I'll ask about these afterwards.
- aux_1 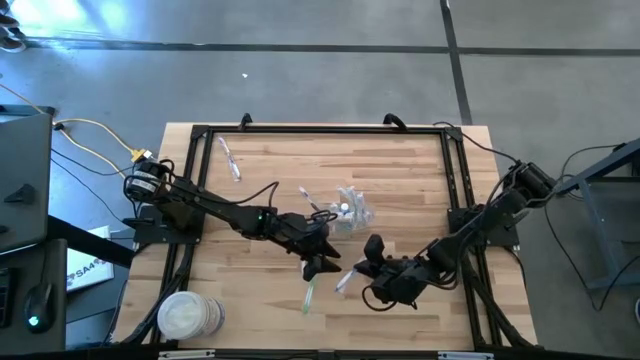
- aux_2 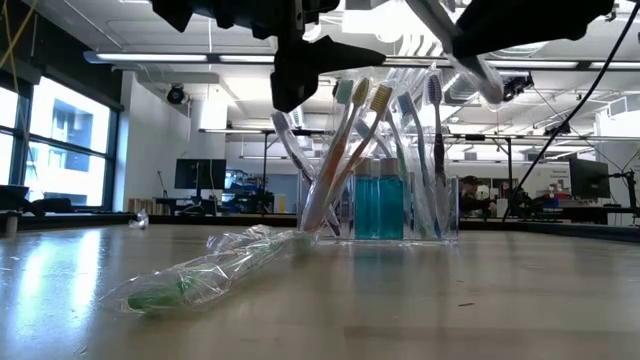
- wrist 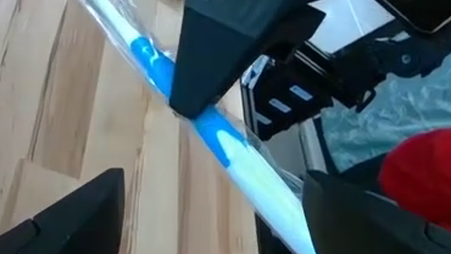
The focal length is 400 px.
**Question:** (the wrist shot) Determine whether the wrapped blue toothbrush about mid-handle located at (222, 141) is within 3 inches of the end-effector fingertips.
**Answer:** yes

